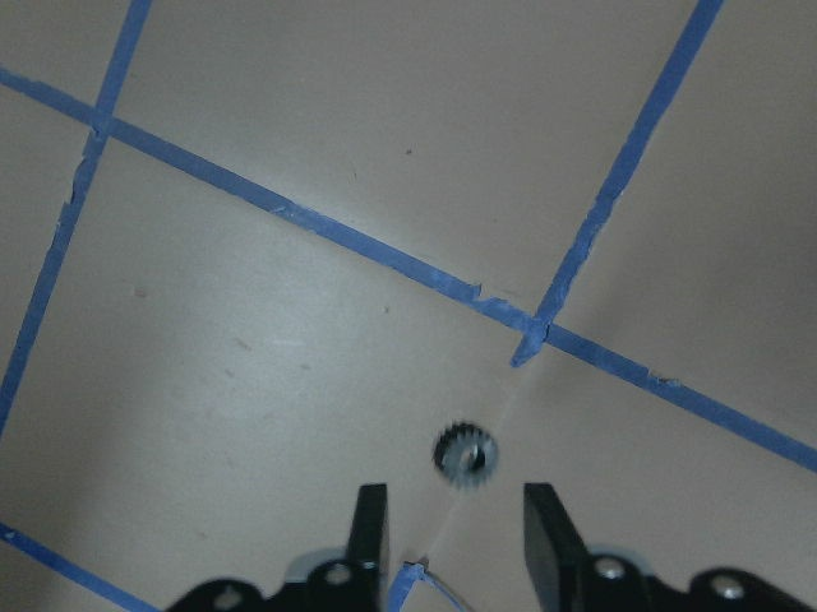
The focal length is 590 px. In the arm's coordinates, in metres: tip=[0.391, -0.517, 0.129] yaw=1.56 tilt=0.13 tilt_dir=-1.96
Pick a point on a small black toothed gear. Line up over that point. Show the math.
Small black toothed gear: pixel (466, 453)
Spot straight below the gripper: (469, 404)
Error right in the picture ≈ -0.003 m
Error up in the picture ≈ -0.025 m
Picture right, in the arm's axes = (cos(yaw), sin(yaw)) = (cos(1.56), sin(1.56)) = (0.011, 1.000)
Picture up, in the arm's axes = (-sin(yaw), cos(yaw)) = (-1.000, 0.011)
Move = error right × picture right + error up × picture up = -0.003 × (0.011, 1.000) + (-0.025) × (-1.000, 0.011) = (0.025, -0.003) m
Goal = tip + move = (0.391, -0.517) + (0.025, -0.003) = (0.416, -0.520) m
Length of the move = √(0.025² + (-0.003)²) = 0.025 m
Lined up before moving (within 0.02 m)? 0.025 ≥ 0.02, so no
